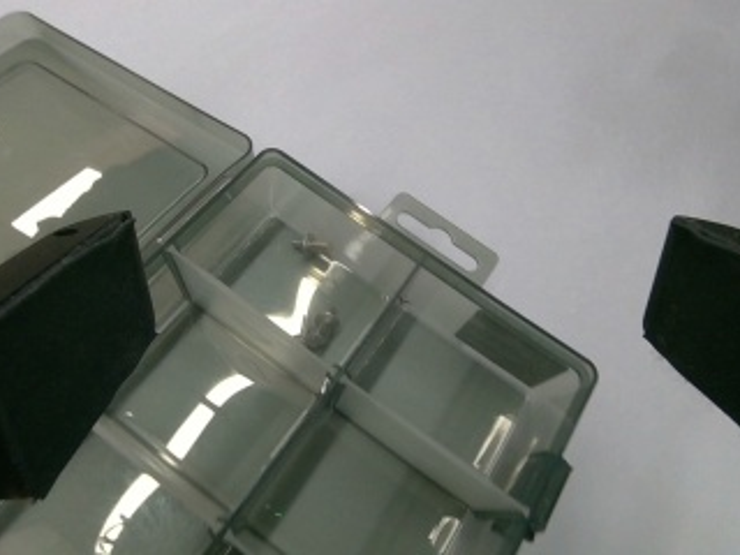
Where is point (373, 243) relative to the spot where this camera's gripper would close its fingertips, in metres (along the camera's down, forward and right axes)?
(-0.007, 0.067, -0.004)

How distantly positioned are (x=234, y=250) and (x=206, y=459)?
77 mm

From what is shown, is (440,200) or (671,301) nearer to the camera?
(671,301)

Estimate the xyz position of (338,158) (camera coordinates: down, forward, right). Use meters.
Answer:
(-0.052, 0.221, -0.014)

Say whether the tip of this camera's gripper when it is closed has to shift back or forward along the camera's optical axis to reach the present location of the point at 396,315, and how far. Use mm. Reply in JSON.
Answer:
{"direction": "forward", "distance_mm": 86}

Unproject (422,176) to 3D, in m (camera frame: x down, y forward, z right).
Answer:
(-0.045, 0.224, 0.023)

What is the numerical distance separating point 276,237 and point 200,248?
0.029 metres

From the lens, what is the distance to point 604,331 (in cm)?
20.7

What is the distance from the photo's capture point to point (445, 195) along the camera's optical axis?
222mm

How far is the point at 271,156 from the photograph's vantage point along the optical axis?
0.563 ft

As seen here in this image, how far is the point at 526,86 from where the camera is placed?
25.8cm

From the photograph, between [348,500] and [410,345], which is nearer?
[348,500]

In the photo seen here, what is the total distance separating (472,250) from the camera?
6.78 inches

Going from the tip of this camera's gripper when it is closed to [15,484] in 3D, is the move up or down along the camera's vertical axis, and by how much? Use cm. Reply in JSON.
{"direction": "down", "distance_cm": 2.9}

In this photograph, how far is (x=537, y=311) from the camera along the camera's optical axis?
0.678ft

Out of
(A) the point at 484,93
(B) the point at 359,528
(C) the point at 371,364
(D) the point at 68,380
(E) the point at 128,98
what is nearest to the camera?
(D) the point at 68,380

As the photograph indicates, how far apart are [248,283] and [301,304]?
2.2cm

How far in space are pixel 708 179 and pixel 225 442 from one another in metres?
0.258

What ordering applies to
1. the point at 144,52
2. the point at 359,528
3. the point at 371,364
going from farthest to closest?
the point at 144,52 > the point at 371,364 > the point at 359,528

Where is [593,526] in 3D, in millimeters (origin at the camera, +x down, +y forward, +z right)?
(87, 175, 78)

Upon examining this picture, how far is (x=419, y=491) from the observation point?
17.1 cm

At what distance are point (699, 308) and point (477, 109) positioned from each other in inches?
7.48

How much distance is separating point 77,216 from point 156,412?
83 mm

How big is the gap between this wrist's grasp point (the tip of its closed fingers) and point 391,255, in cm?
6.5

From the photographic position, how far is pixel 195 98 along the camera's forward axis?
0.224 metres

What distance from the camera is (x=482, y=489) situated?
14.2cm

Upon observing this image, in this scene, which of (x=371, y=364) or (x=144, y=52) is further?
(x=144, y=52)
